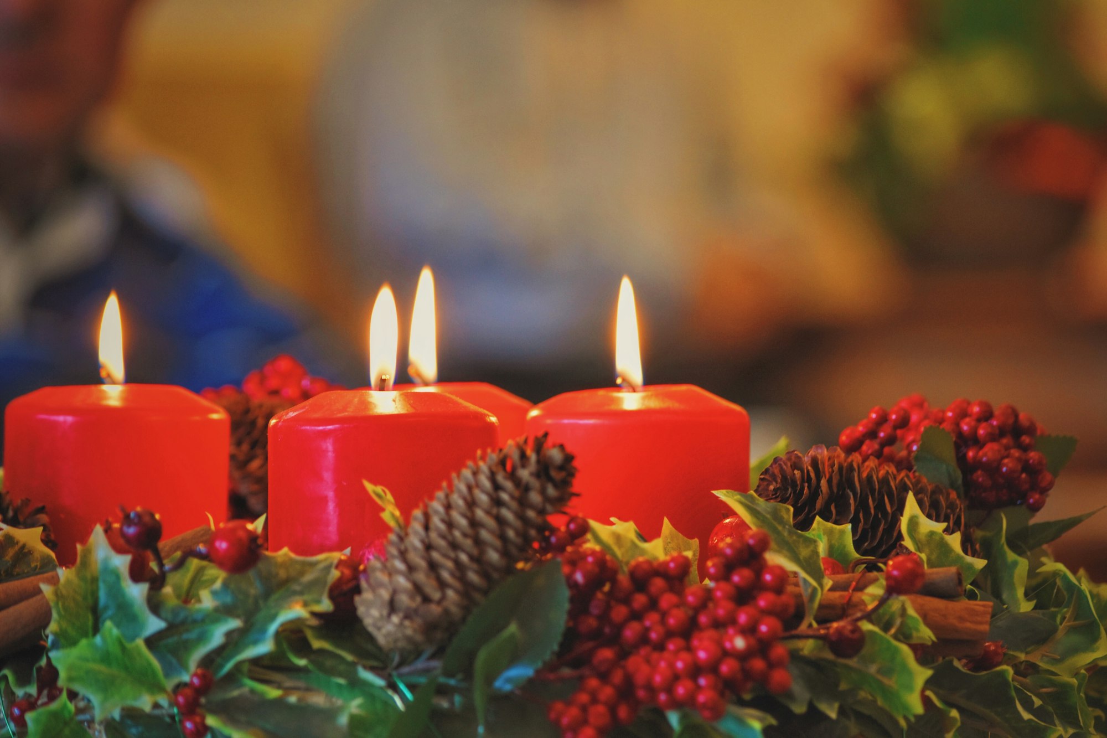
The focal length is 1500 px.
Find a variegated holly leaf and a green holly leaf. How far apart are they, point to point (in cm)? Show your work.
Variegated holly leaf: pixel (98, 597), depth ≈ 43.7 cm
Green holly leaf: pixel (784, 542), depth ≈ 45.9 cm
Gap across the image ≈ 20.3 cm
Depth gap = 45.9 − 43.7 = 2.2 cm
Straight-line distance = √(gap across the image² + depth gap²) = √(20.3² + 2.2²) = 20.4 cm
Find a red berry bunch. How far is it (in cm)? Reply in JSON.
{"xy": [673, 634], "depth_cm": 41.8}
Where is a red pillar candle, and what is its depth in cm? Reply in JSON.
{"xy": [365, 453], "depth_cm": 48.6}
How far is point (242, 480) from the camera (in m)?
0.666
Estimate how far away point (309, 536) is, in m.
0.494
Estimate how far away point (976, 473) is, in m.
0.570
